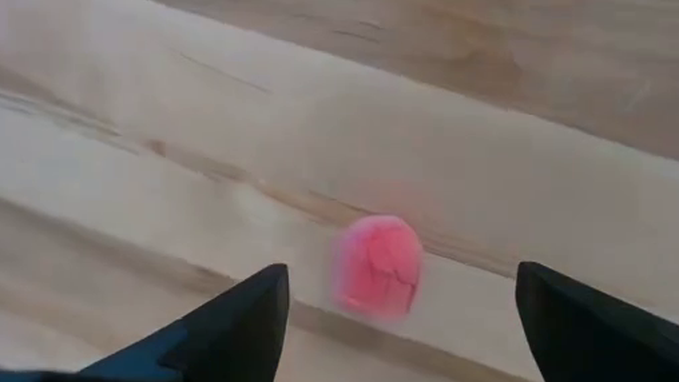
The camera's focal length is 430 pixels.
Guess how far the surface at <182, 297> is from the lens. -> 18.1 centimeters
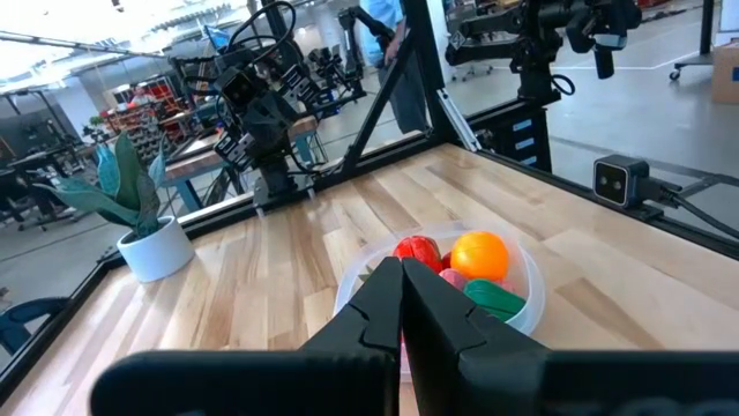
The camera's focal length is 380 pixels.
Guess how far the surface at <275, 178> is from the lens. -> 72.3 centimeters
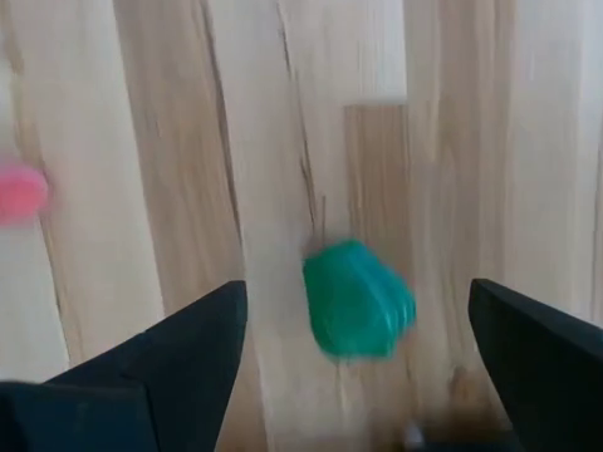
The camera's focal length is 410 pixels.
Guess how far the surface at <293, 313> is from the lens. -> 22.0 centimeters
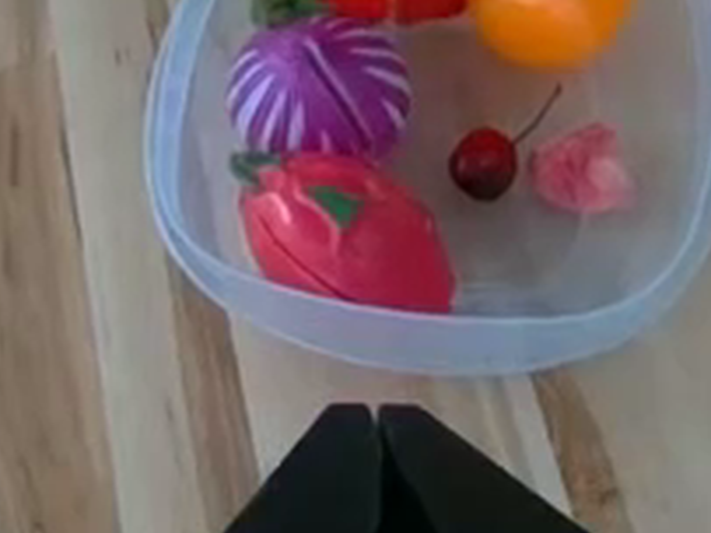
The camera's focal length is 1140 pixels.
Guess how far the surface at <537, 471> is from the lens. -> 34.0 centimeters
